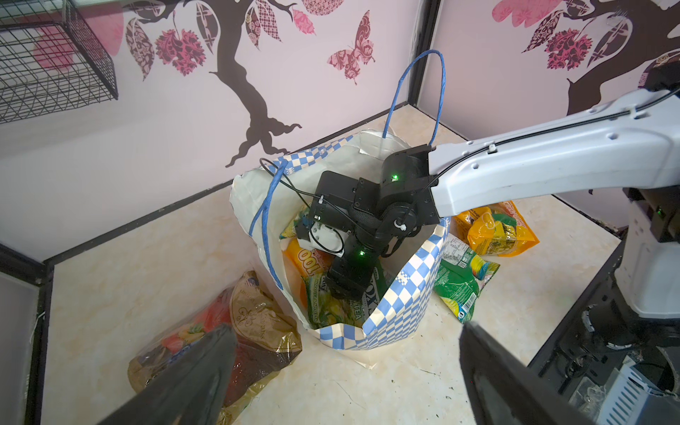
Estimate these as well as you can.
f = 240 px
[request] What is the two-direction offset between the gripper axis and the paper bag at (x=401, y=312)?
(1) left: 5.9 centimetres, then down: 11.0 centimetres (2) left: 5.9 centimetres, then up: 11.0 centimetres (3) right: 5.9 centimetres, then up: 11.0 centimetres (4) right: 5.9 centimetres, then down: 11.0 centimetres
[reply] 4
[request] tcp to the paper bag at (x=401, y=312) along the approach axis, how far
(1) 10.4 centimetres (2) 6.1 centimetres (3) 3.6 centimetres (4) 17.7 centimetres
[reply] 1
